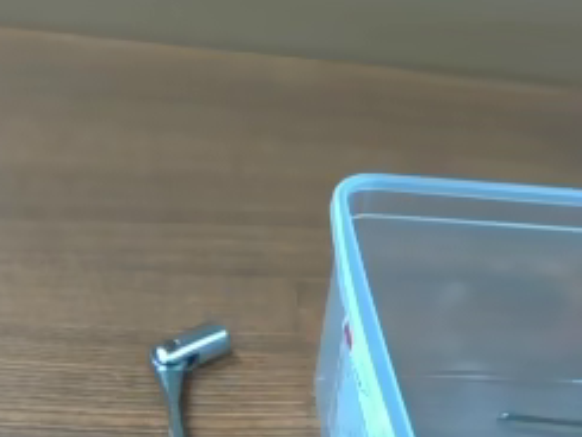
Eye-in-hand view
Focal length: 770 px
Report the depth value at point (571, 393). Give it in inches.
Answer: 13.9 in
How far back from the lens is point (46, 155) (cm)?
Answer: 44.6 cm
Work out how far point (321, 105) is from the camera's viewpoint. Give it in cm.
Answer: 55.6 cm
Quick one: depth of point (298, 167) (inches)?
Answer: 19.0 in
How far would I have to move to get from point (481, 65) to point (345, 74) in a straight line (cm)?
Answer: 12.2 cm
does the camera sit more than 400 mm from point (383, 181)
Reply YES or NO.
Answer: NO
